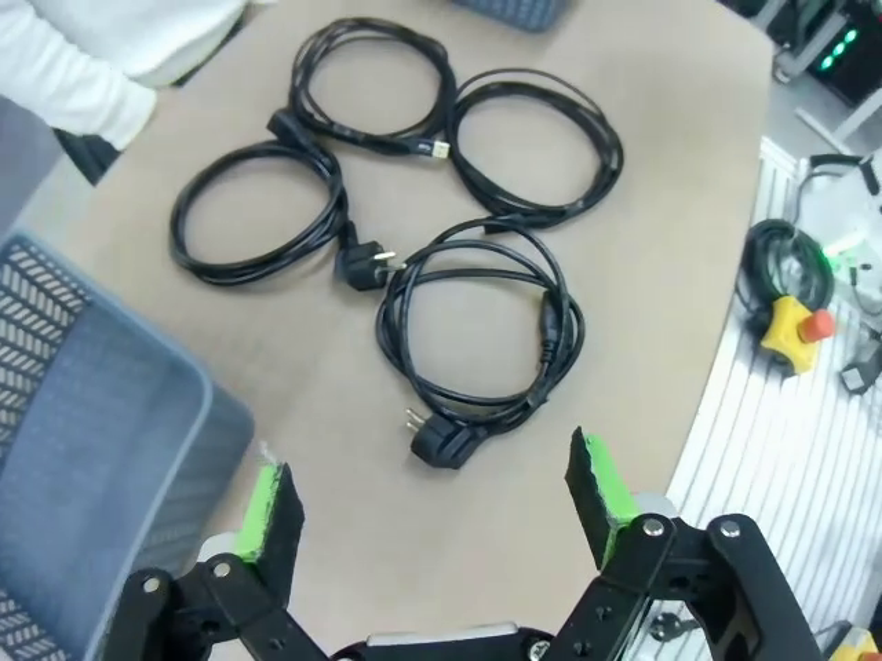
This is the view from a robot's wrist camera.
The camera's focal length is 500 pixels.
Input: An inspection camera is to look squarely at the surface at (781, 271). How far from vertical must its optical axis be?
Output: About 15 degrees
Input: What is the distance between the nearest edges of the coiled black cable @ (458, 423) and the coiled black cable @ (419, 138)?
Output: About 0.066 meters
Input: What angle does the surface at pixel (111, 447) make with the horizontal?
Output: About 1 degree
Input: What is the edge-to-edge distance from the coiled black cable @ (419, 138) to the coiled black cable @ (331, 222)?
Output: About 0.017 meters
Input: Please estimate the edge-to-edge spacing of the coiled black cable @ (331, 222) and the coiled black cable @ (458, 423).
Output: About 0.058 meters
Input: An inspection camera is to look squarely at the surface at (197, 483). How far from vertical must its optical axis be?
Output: About 86 degrees
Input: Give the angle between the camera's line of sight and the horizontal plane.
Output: About 73 degrees
